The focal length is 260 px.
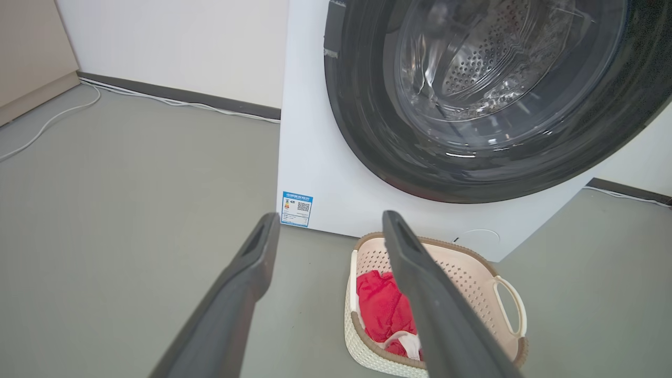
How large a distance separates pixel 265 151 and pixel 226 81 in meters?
0.384

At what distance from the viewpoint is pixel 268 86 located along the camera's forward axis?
1.020m

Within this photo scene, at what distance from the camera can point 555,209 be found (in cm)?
53.4

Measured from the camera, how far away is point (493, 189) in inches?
18.55

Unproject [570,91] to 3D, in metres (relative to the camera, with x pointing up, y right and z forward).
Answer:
(0.139, 0.368, 0.376)

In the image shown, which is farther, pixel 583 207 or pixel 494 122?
pixel 583 207

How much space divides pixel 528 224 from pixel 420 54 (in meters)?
0.467

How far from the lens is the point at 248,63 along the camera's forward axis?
0.969m

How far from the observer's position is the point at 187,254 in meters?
0.578

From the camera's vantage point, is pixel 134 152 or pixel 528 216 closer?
pixel 528 216

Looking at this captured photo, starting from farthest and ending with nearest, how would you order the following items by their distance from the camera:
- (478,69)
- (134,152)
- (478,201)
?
1. (134,152)
2. (478,201)
3. (478,69)

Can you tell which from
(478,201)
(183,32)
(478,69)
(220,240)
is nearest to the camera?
(478,69)

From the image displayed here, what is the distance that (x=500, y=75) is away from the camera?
0.405 m

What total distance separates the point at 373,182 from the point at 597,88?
0.380 meters

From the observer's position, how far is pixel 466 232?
0.611 m

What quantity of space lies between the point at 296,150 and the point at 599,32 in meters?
0.490

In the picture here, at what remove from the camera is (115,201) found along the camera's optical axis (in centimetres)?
64.9

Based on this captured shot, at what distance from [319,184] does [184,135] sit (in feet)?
2.050

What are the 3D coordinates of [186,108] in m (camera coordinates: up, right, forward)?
(0.296, -0.592, 1.025)

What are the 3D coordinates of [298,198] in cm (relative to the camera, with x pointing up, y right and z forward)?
(-3.9, -8.0, 59.1)

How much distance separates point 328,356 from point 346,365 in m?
0.036

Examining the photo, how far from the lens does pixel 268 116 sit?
1.072 metres

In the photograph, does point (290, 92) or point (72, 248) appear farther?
point (72, 248)
